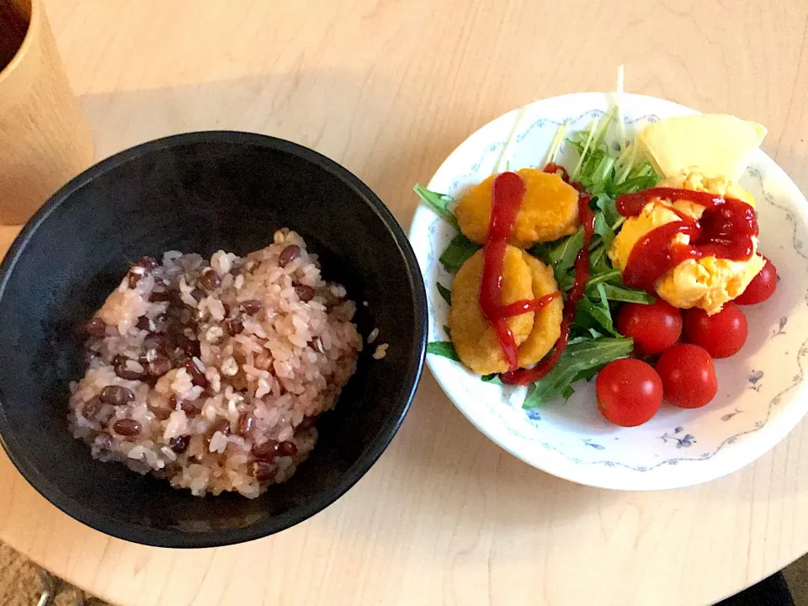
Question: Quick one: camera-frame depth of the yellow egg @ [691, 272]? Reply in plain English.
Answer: The camera is 0.413m from the yellow egg @ [691, 272].

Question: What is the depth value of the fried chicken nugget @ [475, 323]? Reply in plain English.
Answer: It's 0.413m away.

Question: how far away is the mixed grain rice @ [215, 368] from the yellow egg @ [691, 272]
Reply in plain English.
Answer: Roughly 0.198m in a straight line.

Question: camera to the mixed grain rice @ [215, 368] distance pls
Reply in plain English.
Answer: I'd say 0.395m.

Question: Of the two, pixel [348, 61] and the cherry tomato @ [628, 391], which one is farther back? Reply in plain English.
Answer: Looks like pixel [348, 61].

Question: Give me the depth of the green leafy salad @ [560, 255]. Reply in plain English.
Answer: It's about 0.442m away.

